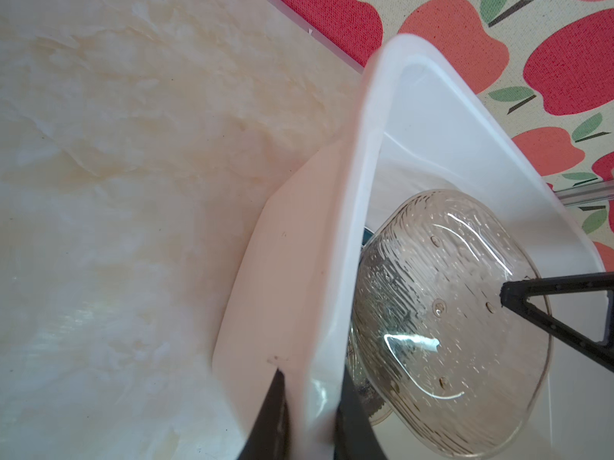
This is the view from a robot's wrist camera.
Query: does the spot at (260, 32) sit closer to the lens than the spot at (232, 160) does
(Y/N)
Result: N
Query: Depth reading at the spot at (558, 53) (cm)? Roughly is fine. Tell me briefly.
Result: The spot at (558, 53) sits about 36 centimetres away.
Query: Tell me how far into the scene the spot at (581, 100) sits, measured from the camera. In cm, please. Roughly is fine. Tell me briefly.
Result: 42 centimetres, roughly.
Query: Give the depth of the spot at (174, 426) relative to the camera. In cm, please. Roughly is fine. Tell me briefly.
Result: 20 centimetres, roughly.
